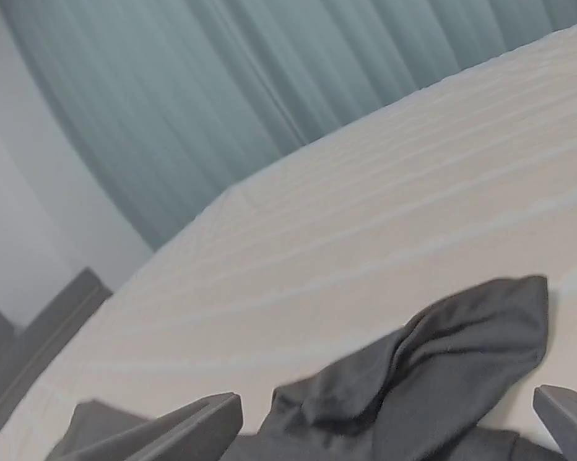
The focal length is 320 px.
**Question:** How far into the scene is the spot at (313, 424), counting from the camera? Report lengths in mm.
**Answer:** Approximately 135 mm.

**Question:** which is deeper the spot at (351, 51) or the spot at (132, 394)
**Answer:** The spot at (351, 51).

**Question:** Tell me which of the spot at (370, 309) and the spot at (278, 105) sits nearer to the lens.
**Answer:** The spot at (370, 309).

**Question:** Estimate the distance between the camera and the spot at (447, 37). Report lengths in mm.
**Answer:** Approximately 1030 mm.

